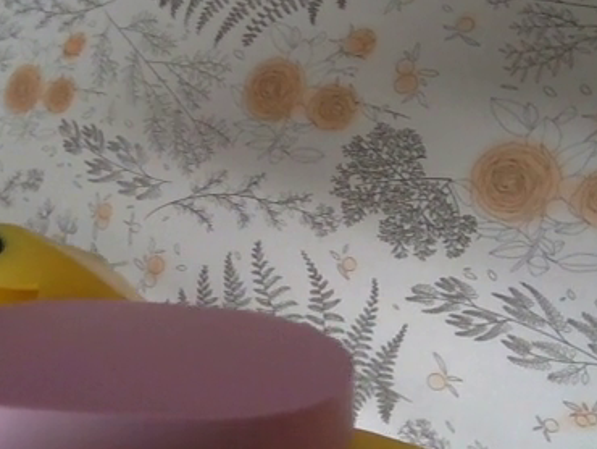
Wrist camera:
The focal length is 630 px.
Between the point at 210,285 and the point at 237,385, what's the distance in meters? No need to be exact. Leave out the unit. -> 0.31
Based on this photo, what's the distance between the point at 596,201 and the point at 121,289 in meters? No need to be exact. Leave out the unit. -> 0.26
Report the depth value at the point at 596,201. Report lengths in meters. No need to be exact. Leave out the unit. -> 0.30
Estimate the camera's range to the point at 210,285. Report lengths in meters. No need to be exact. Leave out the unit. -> 0.37
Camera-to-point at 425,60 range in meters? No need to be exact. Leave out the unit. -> 0.35
